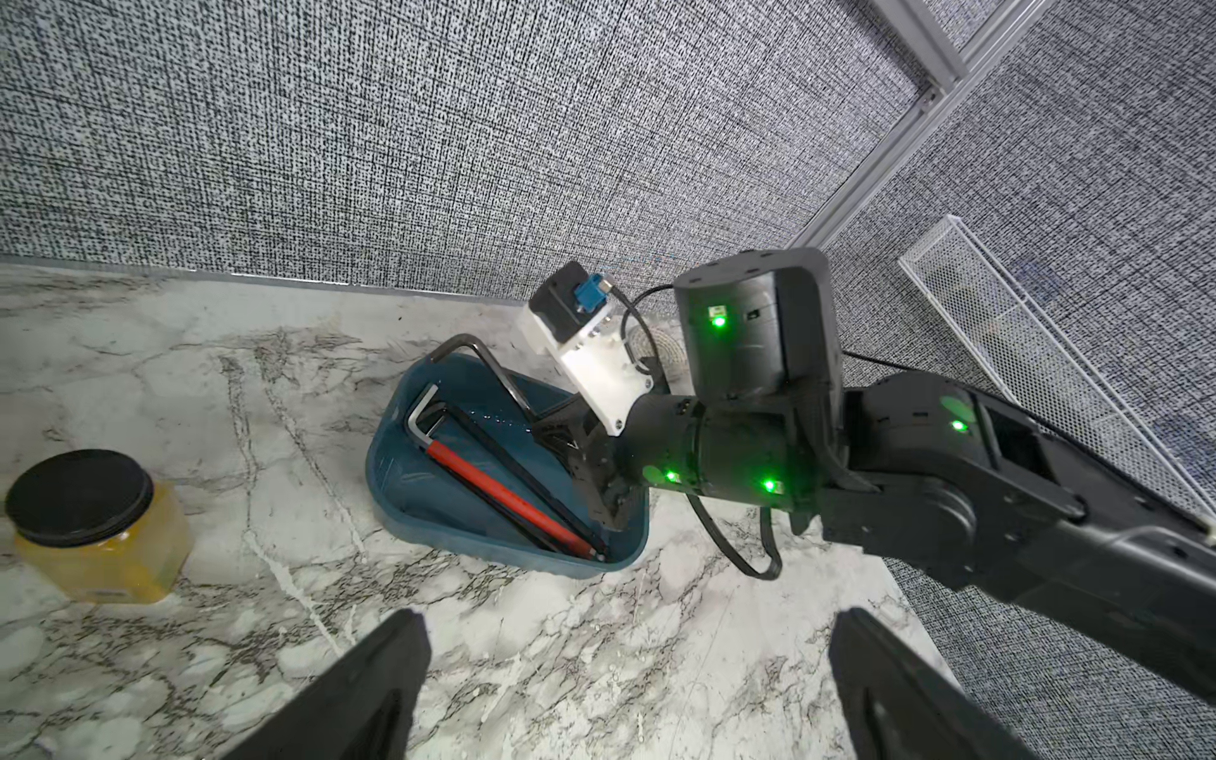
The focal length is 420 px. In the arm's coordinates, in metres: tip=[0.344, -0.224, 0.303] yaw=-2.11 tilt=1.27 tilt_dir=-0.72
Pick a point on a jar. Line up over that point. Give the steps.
Jar: at (120, 531)
Where the gripper would land: (404, 748)
Error right in the image ~ -0.166 m
Error up in the image ~ 0.065 m
Image right, in the arm's axes = (cos(yaw), sin(yaw)) = (cos(-2.11), sin(-2.11)) = (-0.513, -0.858)
Image up, in the arm's axes = (-sin(yaw), cos(yaw)) = (0.858, -0.513)
Move = error right * image right + error up * image up = -0.166 * (-0.513, -0.858) + 0.065 * (0.858, -0.513) = (0.141, 0.109) m
New position = tip + move = (0.344, -0.224) + (0.141, 0.109) = (0.485, -0.115) m
Length of the move = sqrt(0.141**2 + 0.109**2) = 0.178 m
Already lined up (within 0.02 m)? 0.178 >= 0.02, so no
